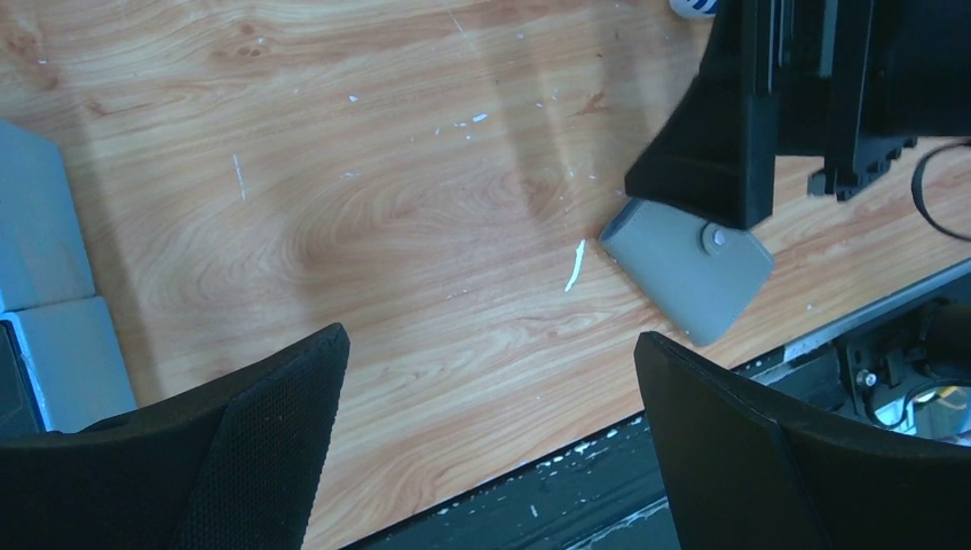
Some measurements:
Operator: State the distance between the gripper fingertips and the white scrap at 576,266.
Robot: 17.3 centimetres
